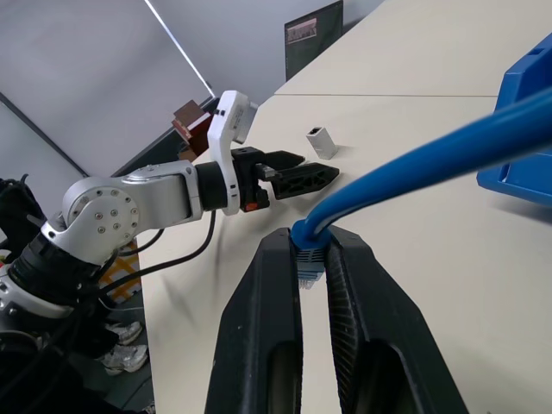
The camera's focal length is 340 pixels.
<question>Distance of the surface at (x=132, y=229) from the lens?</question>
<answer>282 millimeters</answer>
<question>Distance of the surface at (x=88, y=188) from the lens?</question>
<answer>258 millimeters</answer>
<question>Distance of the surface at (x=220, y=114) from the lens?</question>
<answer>303 millimeters</answer>
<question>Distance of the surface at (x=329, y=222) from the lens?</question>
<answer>74 millimeters</answer>
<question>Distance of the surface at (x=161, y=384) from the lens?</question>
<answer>285 millimeters</answer>
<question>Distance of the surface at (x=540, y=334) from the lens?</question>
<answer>157 millimeters</answer>
